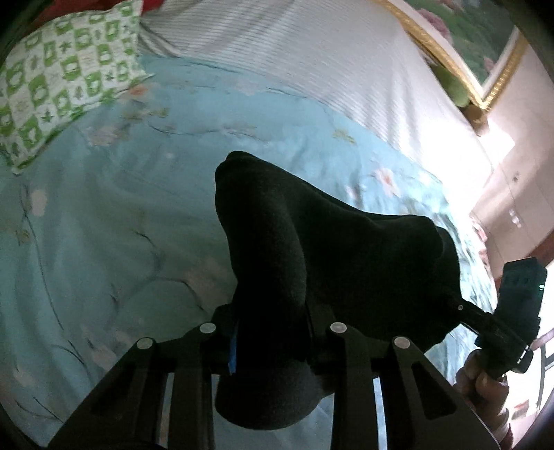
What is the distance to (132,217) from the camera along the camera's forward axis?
19.3 cm

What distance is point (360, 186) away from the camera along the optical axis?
40.2cm

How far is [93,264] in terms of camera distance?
0.15 meters

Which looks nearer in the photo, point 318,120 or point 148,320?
point 148,320

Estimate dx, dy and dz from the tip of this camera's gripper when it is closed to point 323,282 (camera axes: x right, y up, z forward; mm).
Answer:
(36, -1, 14)

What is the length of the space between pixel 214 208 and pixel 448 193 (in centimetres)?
85.7

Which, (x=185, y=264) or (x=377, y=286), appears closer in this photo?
(x=377, y=286)

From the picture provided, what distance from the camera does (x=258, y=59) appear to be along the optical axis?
15.33 inches

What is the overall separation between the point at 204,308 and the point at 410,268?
19.2 centimetres

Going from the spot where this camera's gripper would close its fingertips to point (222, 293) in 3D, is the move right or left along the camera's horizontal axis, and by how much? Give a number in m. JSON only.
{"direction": "left", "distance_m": 0.047}

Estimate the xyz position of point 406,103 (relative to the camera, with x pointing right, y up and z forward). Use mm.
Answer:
(380, 364, 437)

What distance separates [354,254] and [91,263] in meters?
0.23

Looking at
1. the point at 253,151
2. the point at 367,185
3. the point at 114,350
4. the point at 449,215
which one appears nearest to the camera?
the point at 114,350

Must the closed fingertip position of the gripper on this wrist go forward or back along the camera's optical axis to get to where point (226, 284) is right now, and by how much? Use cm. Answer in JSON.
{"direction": "forward", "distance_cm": 7.3}

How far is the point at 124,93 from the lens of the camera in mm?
279

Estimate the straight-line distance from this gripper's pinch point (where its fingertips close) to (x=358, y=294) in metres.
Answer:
0.07

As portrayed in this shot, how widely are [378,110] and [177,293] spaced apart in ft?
2.04

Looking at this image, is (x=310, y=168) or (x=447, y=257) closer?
(x=447, y=257)

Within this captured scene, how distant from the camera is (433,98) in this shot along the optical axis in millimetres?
407

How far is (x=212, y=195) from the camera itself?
250 mm

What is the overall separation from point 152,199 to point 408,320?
0.937 feet

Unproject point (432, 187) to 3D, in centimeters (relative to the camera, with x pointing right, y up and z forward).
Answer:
(55.5, 15.3, 58.2)

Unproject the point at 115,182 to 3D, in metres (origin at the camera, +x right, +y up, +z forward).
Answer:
(-0.185, 0.059, 0.200)

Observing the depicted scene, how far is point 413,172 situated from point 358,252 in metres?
0.59

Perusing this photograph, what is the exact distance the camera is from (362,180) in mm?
416

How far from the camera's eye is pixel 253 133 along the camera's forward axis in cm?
34.8

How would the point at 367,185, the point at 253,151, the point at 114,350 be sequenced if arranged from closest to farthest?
the point at 114,350 → the point at 253,151 → the point at 367,185
